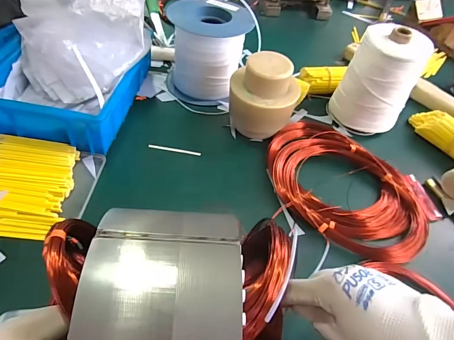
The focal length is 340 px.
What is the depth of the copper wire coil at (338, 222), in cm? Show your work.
Edges: (269, 142), (424, 246)
Physical size ~ 27.7 cm
Size in the image = sqrt((424 - 269)**2 + (246 - 142)**2) = 187 px
Depth = focal length * physical size / size in the image = 340 * 27.7 / 187 = 50.4 cm
